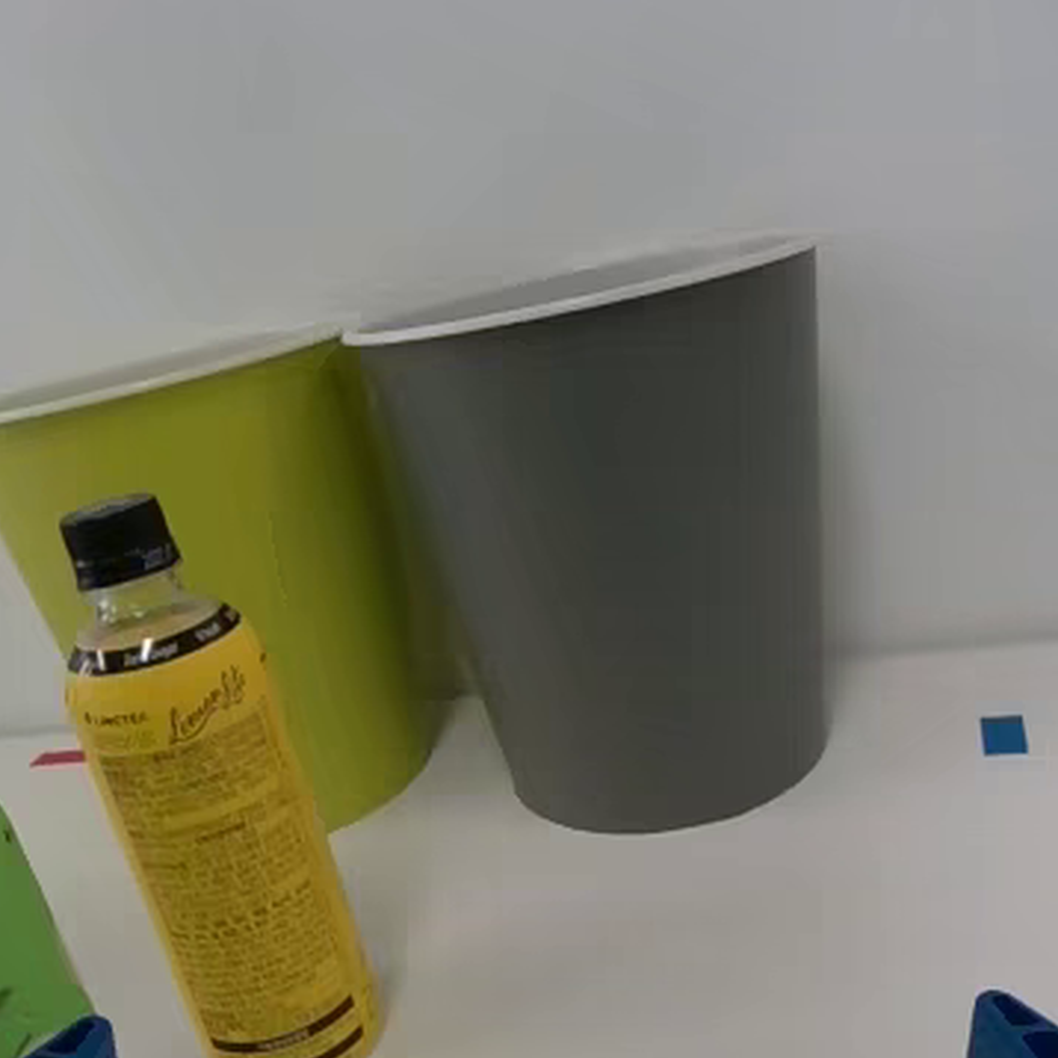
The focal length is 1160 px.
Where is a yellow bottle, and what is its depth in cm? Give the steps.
Pixel: (211, 849)
Endpoints: (116, 830), (300, 764)
Apparent size = √((300 - 116)² + (830 - 764)²) = 195 px
Physical size ≈ 6.1 cm
Distance = focal length · physical size / apparent size = 1160 · 6.1 / 195 = 36.3 cm
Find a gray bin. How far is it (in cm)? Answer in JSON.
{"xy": [625, 557], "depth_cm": 45.5}
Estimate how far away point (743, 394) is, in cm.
43.5
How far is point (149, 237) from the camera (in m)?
0.619
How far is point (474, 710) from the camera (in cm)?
67.8
